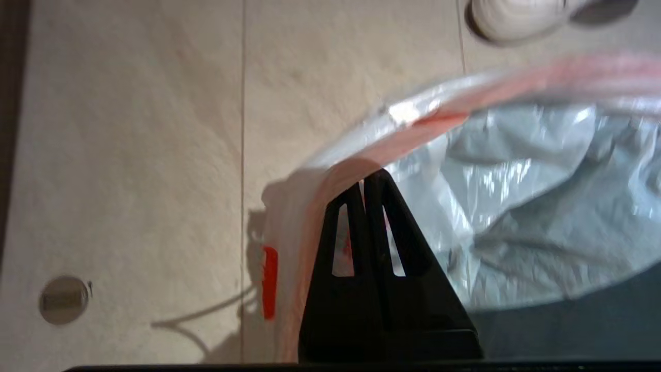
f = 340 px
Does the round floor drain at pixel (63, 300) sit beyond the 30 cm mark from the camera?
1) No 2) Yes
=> 2)
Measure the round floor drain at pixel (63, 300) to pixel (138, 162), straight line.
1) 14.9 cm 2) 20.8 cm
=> 2)
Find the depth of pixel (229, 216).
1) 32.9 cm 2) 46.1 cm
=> 2)
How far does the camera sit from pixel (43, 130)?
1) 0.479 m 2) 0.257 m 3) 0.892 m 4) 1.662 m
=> 1)
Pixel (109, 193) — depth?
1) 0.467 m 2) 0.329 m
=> 1)
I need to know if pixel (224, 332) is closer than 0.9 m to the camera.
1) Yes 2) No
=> 1)
